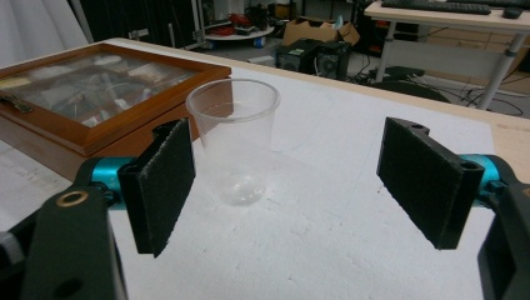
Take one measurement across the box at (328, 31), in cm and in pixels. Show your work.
Physical span ≈ 65.7 cm
Edges: (285, 31), (355, 31)
Span in the image = 355 - 285 = 70 px
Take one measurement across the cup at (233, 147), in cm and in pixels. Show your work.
Physical span ≈ 10.8 cm
Edges: (233, 79), (233, 204)
Span in the image = 204 - 79 = 125 px
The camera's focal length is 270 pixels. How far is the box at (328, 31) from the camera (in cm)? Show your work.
Distance from the camera = focal length · physical span / span in the image = 270 · 65.7 / 70 = 253.4 cm
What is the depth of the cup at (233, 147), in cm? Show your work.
Distance from the camera = focal length · physical span / span in the image = 270 · 10.8 / 125 = 23.3 cm
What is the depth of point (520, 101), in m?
1.93
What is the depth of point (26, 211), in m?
0.23
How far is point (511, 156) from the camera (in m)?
0.30
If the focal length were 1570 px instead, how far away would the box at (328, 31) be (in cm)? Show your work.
Distance from the camera = focal length · physical span / span in the image = 1570 · 65.7 / 70 = 1473.6 cm
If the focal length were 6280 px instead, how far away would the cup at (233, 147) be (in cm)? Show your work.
Distance from the camera = focal length · physical span / span in the image = 6280 · 10.8 / 125 = 542.6 cm
